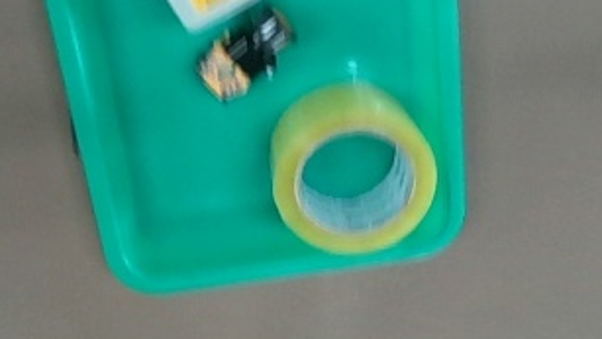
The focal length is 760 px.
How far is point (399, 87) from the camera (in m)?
0.540
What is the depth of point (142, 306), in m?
0.605
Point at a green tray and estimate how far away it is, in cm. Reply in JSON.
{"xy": [175, 159], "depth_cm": 55.8}
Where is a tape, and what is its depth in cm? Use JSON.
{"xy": [371, 220], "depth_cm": 53.8}
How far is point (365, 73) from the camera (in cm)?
53.6
